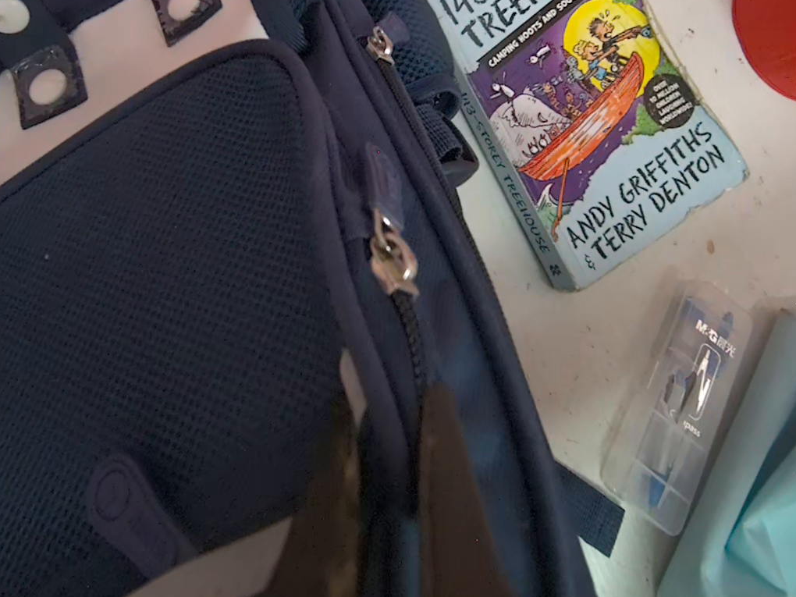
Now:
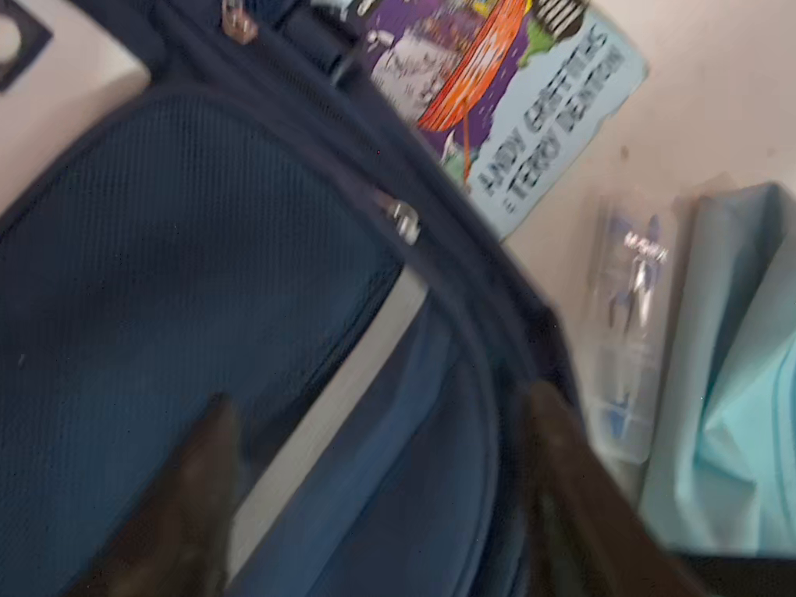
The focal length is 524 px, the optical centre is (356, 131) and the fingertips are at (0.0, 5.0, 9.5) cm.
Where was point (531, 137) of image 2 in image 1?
[621, 207]
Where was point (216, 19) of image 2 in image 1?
[361, 35]
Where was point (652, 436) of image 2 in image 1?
[688, 514]
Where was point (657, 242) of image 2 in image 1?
[727, 337]
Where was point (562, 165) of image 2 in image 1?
[645, 240]
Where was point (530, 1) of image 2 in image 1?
[643, 87]
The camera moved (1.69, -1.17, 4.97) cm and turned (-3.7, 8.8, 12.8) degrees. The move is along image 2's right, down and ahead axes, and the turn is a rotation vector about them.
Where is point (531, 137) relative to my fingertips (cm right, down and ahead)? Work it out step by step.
Match in image 1: (621, 207)
Lens distortion: small, but non-square pixels can throw off triangulation
Estimated depth: about 27.3 cm
Right of the camera = (x - centre x) * depth / focal length = (531 - 356) * 27.3 / 524 = 9.1 cm
Down from the camera = (y - centre y) * depth / focal length = (137 - 131) * 27.3 / 524 = 0.3 cm
Offset = (right, down, depth) - fingertips = (9.1, 0.3, 27.3) - (0.0, 5.0, 9.5) = (9.1, -4.7, 17.8) cm
Between the fingers? no
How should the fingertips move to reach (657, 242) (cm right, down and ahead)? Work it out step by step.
Match in image 1: (727, 337)
Lens distortion: small, but non-square pixels can throw off triangulation
Estimated depth: about 29.3 cm
Right of the camera: about 16.8 cm
Down from the camera: about 5.8 cm
Offset = (right, down, depth) - fingertips = (16.8, 5.8, 29.3) - (0.0, 5.0, 9.5) = (16.8, 0.8, 19.8) cm
Between the fingers? no
